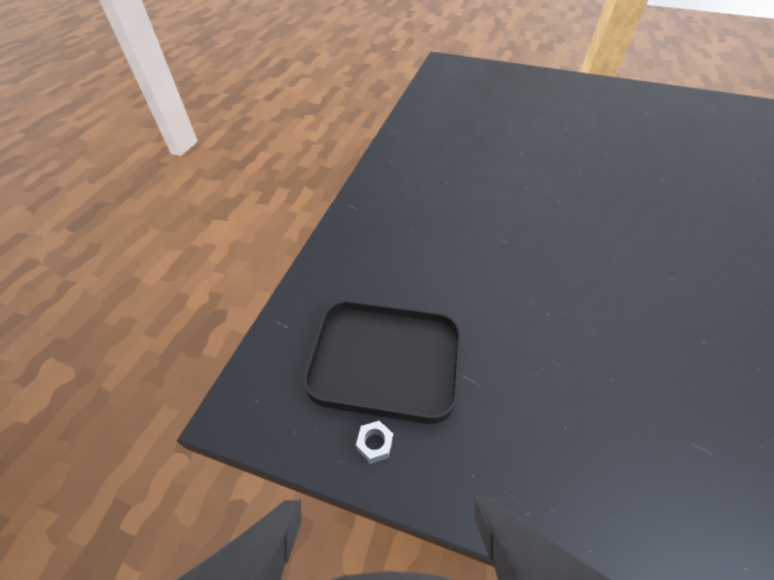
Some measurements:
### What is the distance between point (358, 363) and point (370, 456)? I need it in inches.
4.2 inches

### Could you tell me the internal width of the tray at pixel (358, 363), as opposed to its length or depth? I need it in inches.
4.9 inches

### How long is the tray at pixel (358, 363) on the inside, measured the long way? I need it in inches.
6.2 inches

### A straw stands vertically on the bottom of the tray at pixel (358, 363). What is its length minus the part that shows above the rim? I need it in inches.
0.6 inches

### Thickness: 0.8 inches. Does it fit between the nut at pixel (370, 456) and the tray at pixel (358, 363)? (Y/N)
N

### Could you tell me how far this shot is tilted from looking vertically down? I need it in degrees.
39 degrees

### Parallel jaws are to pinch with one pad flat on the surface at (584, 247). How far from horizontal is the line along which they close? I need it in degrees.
90 degrees

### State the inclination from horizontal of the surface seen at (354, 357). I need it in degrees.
0 degrees

